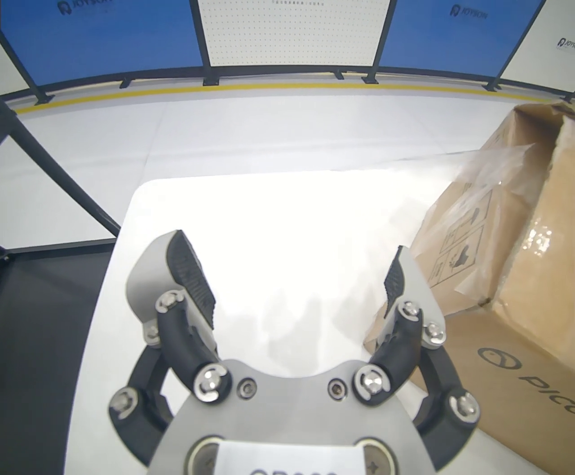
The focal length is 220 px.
Taking 0.05m as the threshold, is pixel (149, 358) beyond it from the camera? -> Yes.
what depth is pixel (95, 154) at -> Around 1.29m.
Give me the depth of pixel (112, 58). -> Around 1.54m.
